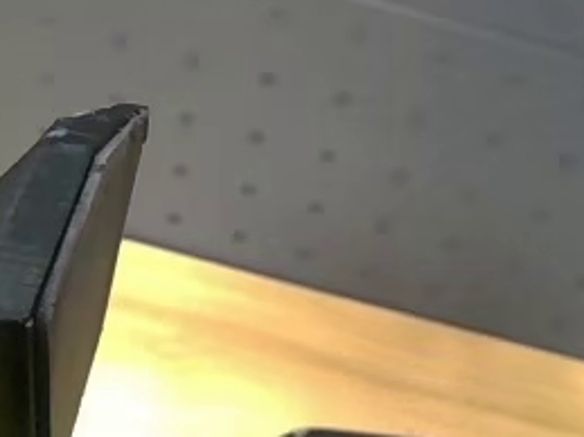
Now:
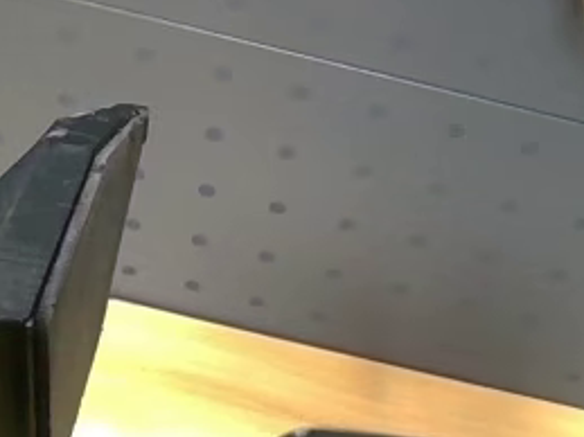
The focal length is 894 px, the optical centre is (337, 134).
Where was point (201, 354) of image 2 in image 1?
[244, 306]
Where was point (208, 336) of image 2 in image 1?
[251, 289]
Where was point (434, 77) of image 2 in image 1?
[496, 23]
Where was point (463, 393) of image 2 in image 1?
[508, 352]
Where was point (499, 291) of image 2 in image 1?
[550, 249]
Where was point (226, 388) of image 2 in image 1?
[269, 340]
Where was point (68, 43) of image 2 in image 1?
out of view
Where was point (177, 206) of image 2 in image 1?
[225, 153]
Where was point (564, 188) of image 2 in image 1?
out of view
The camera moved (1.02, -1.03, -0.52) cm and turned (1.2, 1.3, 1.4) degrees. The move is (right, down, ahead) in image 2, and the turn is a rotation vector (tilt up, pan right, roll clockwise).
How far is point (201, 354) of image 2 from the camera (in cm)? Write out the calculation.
Match in image 1: (244, 306)
Lens distortion: small
Without the rotation = (244, 306) rotated by (-1.2, -1.3, -1.4) degrees = (227, 328)
Shift in x = 227 - 201 = 26 px
Pixels from centre = 227 - 337 = -110 px
Depth = (focal length * move right - pixels from centre * move ahead) / shift = (894 * 1.02 - (-110) * (-0.52)) / 26 = (911.88 - 57.2) / 26 = 854.68 / 26 = 32.9 cm
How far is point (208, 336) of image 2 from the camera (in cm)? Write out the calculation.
Match in image 1: (251, 289)
Lens distortion: small
Without the rotation = (251, 289) rotated by (-1.2, -1.3, -1.4) degrees = (234, 311)
Shift in x = 234 - 208 = 26 px
Pixels from centre = 234 - 337 = -103 px
Depth = (focal length * move right - pixels from centre * move ahead) / shift = (894 * 1.02 - (-103) * (-0.52)) / 26 = (911.88 - 53.56) / 26 = 858.32 / 26 = 33.0 cm
